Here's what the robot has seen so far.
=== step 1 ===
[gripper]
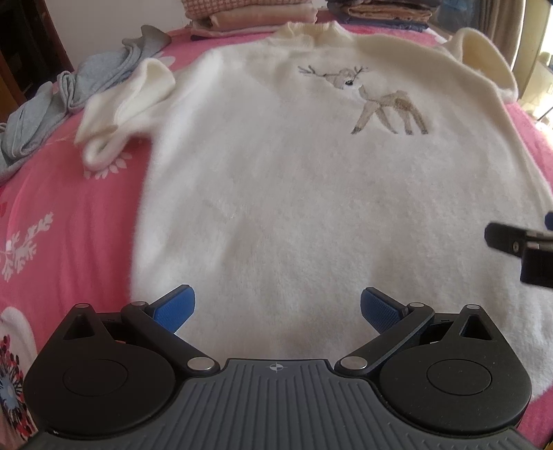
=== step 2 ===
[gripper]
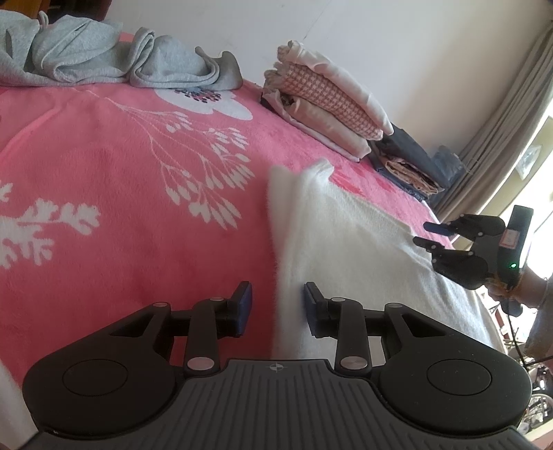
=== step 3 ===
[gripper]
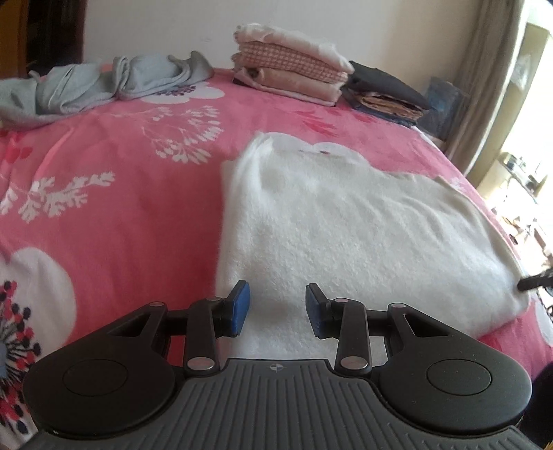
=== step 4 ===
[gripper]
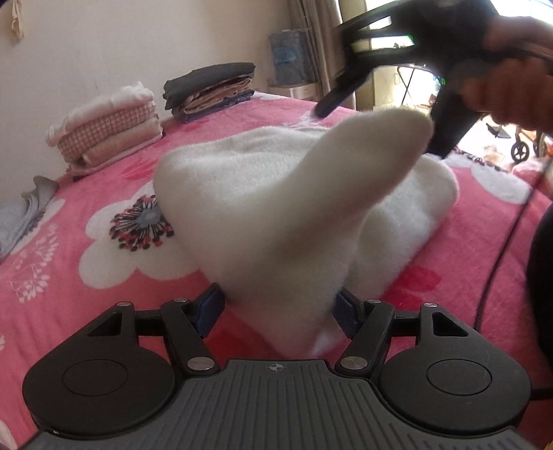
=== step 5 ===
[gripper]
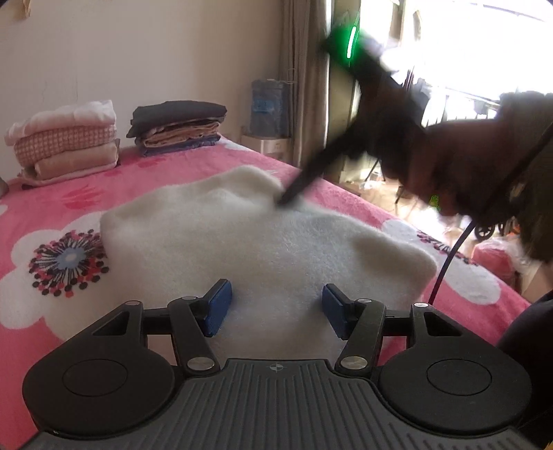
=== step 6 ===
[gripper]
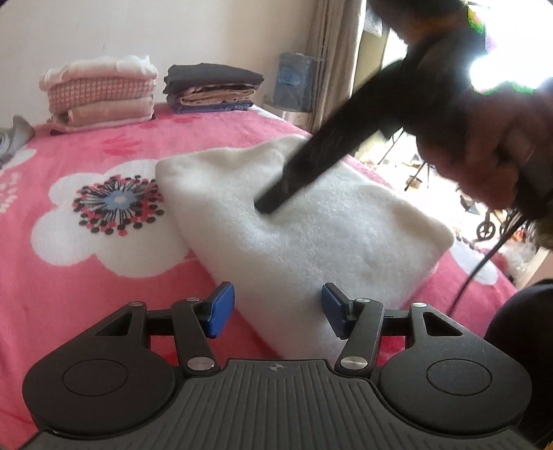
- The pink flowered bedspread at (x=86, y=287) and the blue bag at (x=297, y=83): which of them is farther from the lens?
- The blue bag is further.
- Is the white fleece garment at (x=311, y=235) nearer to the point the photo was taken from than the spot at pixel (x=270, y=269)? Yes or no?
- no
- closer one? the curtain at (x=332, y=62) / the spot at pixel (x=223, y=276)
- The spot at pixel (x=223, y=276) is in front.
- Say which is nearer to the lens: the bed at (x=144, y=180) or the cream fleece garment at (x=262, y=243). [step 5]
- Should be the cream fleece garment.
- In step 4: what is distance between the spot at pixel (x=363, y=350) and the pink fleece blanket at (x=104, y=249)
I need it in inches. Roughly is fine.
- I'd say 13 inches.
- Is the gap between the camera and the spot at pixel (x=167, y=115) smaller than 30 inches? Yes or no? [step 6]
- yes
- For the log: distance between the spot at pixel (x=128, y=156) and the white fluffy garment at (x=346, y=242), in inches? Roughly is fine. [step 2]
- I'd say 9 inches.
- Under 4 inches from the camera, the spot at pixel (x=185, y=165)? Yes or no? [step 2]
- no
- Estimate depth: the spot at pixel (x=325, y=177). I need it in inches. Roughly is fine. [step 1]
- I'd estimate 8 inches.
